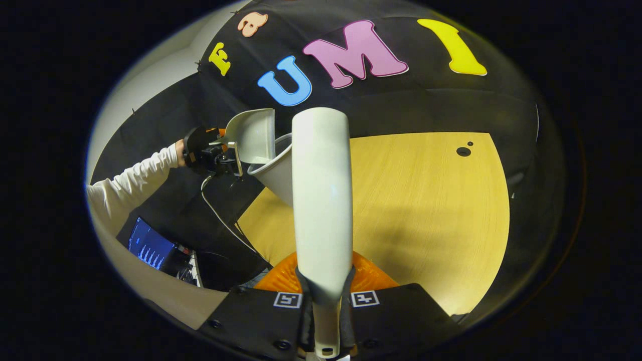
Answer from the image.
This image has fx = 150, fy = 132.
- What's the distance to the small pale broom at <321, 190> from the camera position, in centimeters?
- About 9.0cm
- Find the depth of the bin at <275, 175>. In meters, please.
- About 0.395m
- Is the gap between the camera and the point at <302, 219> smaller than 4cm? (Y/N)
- N
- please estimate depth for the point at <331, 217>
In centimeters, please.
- About 9.1cm
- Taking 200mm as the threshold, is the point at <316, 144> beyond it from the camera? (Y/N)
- N
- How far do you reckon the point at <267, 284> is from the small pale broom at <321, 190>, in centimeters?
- About 8.0cm
